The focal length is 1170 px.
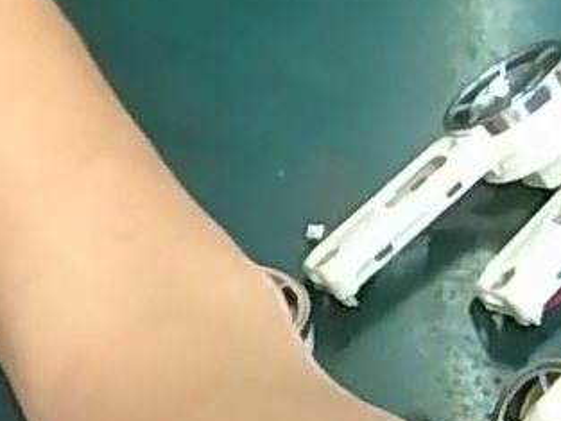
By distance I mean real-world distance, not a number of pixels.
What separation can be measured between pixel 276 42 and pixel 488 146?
9.0cm

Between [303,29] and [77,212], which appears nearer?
[77,212]

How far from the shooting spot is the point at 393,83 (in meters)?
0.35

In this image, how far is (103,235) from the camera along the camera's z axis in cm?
23.4

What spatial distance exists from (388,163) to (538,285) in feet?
0.21

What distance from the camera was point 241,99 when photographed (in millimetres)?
354

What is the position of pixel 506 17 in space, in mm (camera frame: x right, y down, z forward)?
(71, -61, 367)

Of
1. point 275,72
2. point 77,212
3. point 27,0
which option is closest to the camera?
point 77,212

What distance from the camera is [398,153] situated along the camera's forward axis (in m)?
0.34

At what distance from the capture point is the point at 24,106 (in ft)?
0.85

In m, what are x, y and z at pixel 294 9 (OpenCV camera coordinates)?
(0.005, -0.063, 0.375)

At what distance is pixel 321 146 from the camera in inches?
13.56

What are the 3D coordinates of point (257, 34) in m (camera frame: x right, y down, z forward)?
(-0.007, -0.055, 0.369)

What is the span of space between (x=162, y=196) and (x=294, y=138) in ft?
0.34

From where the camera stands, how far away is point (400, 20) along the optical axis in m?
0.37

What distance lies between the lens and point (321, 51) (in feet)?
1.20

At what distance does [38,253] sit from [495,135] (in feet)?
0.43

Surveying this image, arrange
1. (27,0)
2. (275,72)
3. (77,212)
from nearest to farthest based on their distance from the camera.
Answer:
(77,212) < (27,0) < (275,72)

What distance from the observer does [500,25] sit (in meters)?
0.36

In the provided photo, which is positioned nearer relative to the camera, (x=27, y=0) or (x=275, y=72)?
(x=27, y=0)

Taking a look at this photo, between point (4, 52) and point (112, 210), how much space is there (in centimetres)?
5.6
